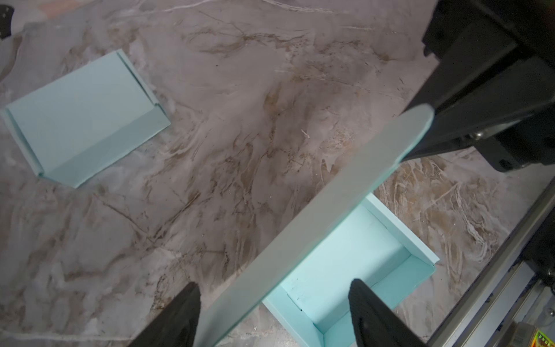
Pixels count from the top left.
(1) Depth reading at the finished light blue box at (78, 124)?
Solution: Approximately 24.1cm.
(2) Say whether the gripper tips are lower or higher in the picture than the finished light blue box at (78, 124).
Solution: Lower.
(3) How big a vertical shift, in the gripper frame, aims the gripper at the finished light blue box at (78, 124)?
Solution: Up 3.9cm.
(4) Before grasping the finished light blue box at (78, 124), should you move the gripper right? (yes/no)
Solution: No.
